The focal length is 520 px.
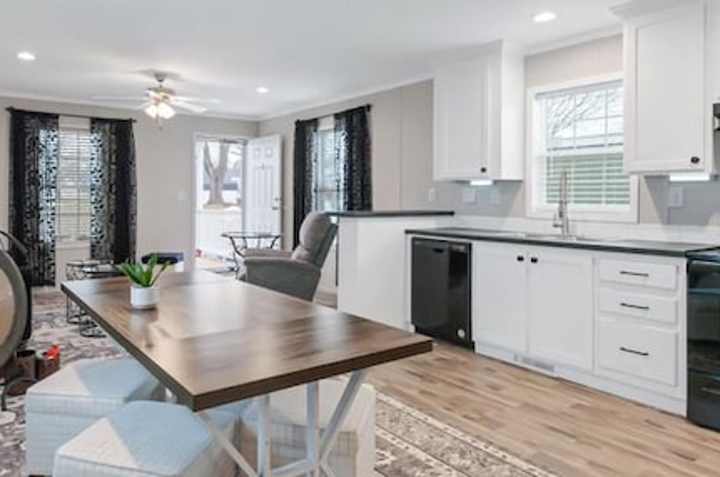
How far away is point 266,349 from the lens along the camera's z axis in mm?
1558

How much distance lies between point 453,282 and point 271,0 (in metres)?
2.53

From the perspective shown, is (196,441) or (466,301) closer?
(196,441)

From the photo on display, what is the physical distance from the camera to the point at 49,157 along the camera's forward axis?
5.91 m

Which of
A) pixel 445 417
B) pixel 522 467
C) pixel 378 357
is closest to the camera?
pixel 378 357

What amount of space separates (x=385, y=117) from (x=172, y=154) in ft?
10.3

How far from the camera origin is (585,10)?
11.6 feet

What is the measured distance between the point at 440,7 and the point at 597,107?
1.52m

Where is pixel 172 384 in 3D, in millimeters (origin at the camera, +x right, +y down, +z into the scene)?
(-471, 364, 1266)

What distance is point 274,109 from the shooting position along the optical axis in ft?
23.5

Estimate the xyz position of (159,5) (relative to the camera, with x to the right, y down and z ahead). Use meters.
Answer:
(-1.33, -1.54, 3.17)

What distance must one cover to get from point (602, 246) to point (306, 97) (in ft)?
13.4

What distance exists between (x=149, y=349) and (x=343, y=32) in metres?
3.12

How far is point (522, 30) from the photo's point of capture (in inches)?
155

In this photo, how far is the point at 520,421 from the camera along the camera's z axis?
301cm

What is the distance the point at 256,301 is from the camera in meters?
2.25

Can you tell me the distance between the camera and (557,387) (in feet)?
11.7

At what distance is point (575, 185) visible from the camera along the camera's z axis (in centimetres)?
427

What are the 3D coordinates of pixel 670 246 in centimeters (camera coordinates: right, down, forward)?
(186, 3, 340)

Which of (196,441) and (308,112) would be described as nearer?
(196,441)

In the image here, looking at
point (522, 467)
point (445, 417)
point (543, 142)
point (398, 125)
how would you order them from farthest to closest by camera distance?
point (398, 125) > point (543, 142) > point (445, 417) > point (522, 467)

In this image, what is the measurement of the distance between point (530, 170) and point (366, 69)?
183 cm

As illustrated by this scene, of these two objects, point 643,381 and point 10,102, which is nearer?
point 643,381
